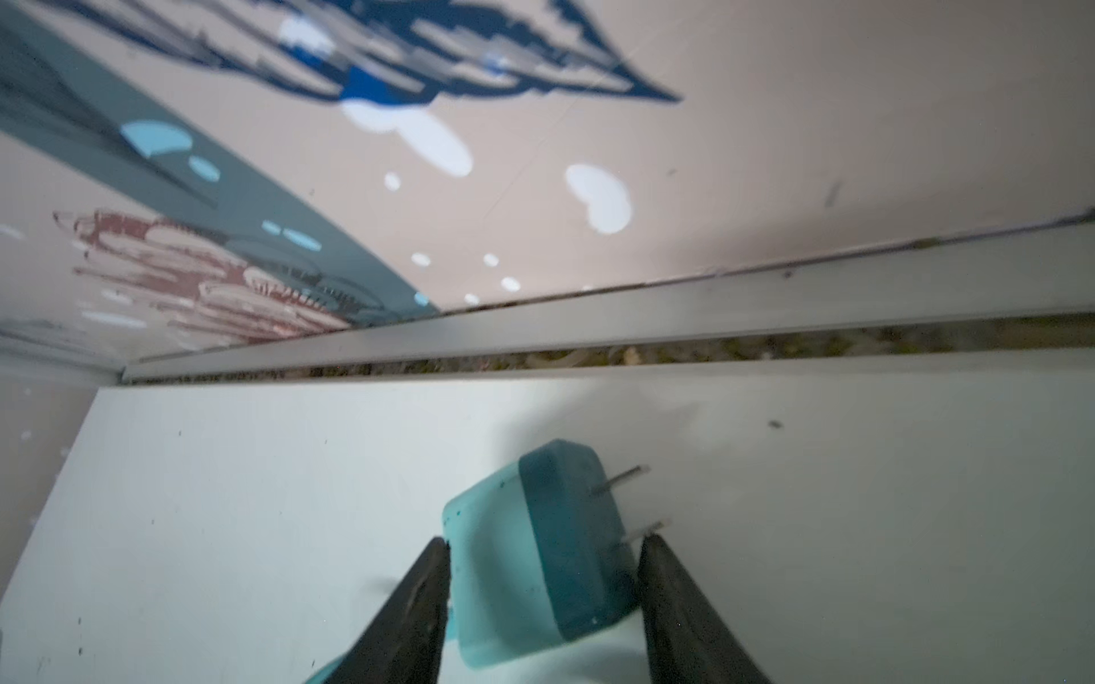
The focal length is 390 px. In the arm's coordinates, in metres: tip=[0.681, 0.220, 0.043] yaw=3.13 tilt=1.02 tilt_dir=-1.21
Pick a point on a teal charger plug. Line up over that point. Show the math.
Teal charger plug: pixel (534, 528)
Where the gripper would land: (541, 555)
Gap right in the image ≈ 0.003 m
Gap up in the image ≈ 0.005 m
Image right, in the arm's axes = (cos(yaw), sin(yaw)) = (cos(3.13), sin(3.13)) = (-1.000, 0.012)
Image up, in the arm's axes = (-sin(yaw), cos(yaw)) = (-0.012, -1.000)
Move = gap right × image right + gap up × image up = 0.003 × (-1.000, 0.012) + 0.005 × (-0.012, -1.000) = (-0.003, -0.005) m
Goal = tip + move = (0.681, 0.220) + (-0.003, -0.005) = (0.678, 0.215) m
Length of the move = √((-0.003)² + (-0.005)²) = 0.006 m
Already lined up (within 0.02 m)? 0.006 < 0.02, so yes
